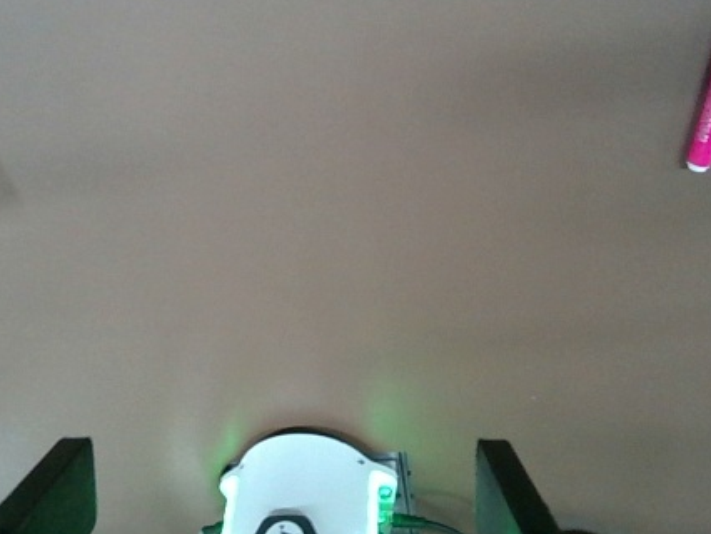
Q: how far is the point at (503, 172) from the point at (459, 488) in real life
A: 374mm.
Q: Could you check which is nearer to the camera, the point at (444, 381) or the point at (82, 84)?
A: The point at (82, 84).
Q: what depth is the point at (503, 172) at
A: 484mm.
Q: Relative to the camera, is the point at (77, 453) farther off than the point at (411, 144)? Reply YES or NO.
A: NO.
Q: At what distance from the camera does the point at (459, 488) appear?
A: 701mm.
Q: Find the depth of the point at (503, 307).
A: 559mm.
